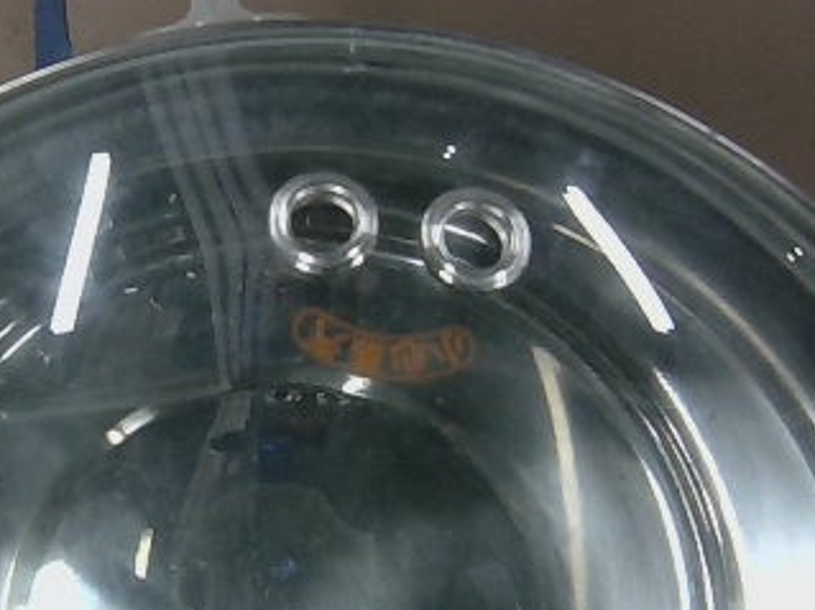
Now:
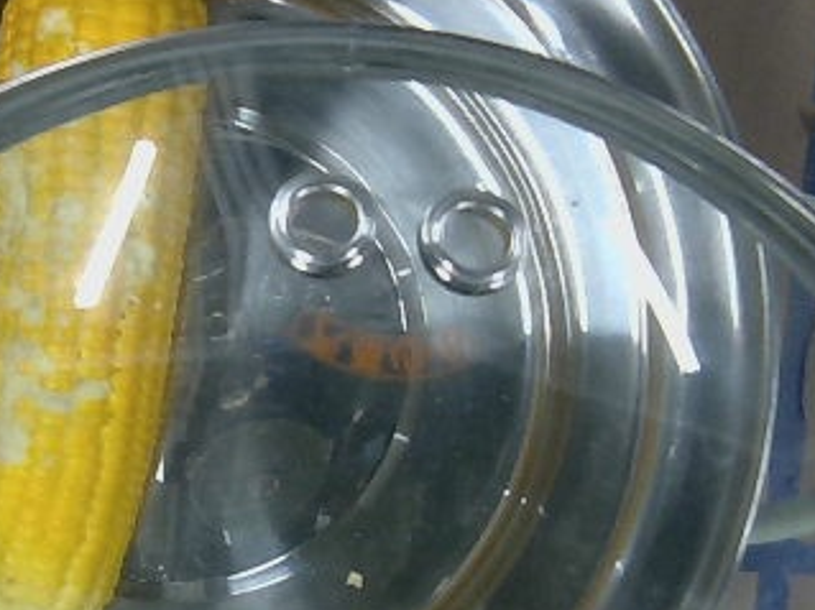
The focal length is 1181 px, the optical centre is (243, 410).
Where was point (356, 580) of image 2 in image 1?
out of view
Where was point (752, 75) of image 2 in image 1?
out of view
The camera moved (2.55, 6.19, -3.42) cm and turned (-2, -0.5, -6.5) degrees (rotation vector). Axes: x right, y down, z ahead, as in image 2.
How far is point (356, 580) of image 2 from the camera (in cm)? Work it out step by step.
Match in image 1: out of view, so can't triangulate
Depth ≈ 30.0 cm
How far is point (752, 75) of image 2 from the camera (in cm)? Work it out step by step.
Match in image 1: out of view, so can't triangulate
Depth ≈ 34.7 cm
